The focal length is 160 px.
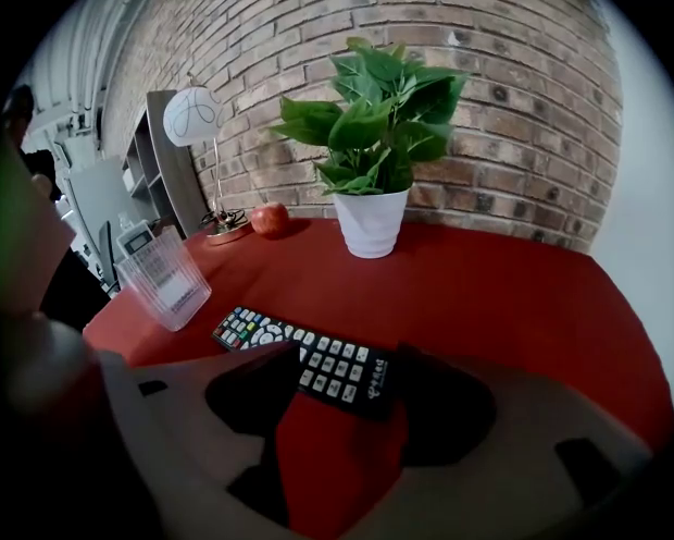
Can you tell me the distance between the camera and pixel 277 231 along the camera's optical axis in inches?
12.88

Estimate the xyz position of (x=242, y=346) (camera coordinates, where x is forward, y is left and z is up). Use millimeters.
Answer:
(135, 89, -72)

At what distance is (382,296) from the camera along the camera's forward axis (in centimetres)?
18.4

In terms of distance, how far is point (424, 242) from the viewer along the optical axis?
0.27 metres

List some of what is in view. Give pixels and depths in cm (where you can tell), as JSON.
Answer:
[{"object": "remote", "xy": [316, 365], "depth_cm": 11.2}, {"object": "clear holder", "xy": [163, 279]}, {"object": "plant", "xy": [372, 131], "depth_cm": 13.1}]

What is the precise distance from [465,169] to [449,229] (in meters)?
0.14

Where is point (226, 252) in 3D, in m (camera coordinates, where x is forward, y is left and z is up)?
(0.331, 0.250, 0.039)

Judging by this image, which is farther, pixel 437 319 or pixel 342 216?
pixel 342 216

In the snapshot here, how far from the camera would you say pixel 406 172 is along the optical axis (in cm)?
16.1

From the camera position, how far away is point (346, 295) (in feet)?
0.63

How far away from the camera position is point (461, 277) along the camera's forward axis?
187mm

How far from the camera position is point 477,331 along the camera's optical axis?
12.6cm

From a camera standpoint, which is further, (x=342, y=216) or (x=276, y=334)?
(x=342, y=216)

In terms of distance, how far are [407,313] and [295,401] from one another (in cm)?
13.3

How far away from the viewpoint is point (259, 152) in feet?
1.25

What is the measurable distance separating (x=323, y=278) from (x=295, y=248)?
11.0 cm

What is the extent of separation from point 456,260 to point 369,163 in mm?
190

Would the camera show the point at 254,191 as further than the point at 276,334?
Yes
